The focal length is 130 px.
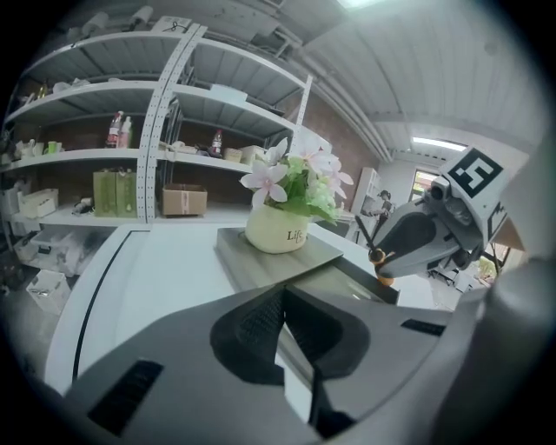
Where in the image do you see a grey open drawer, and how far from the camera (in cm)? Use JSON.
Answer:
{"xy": [347, 282], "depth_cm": 25.5}

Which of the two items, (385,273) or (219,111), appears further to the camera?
(219,111)

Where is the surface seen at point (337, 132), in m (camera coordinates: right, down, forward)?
(1.069, -1.660, 2.035)

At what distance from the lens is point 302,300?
3.25 inches

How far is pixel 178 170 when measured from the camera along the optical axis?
41.84 inches

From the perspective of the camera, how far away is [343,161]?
2376 millimetres

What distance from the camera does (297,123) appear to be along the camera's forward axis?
0.912 metres

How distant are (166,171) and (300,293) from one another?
4.913 feet

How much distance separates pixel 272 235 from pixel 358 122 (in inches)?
117.84

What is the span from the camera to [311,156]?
15.4cm

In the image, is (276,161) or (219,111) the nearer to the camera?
(276,161)

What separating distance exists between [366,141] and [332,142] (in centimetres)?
130.7

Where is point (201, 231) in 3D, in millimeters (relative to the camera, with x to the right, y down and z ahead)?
(-218, 26, 332)

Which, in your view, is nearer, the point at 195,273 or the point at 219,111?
the point at 195,273

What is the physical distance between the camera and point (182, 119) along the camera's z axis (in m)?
0.862

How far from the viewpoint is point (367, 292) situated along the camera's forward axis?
0.228 m

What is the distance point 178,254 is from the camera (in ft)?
0.730

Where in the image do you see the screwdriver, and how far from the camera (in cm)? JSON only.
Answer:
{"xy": [377, 250], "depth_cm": 14.7}

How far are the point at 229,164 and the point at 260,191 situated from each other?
0.757m
